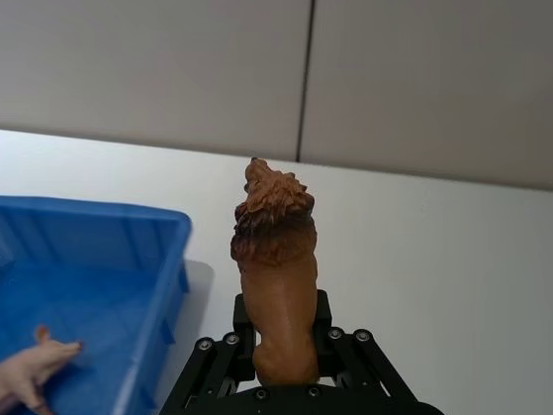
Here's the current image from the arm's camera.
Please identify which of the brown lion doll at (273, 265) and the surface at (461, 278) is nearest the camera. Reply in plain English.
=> The nearer one is the brown lion doll at (273, 265).
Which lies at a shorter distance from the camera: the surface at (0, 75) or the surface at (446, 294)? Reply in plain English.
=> The surface at (446, 294) is nearer the lens.
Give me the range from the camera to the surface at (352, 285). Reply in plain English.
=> It's 0.340 m away.
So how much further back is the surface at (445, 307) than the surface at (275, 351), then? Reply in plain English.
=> Estimated 0.186 m.
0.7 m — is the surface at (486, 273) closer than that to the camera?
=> yes
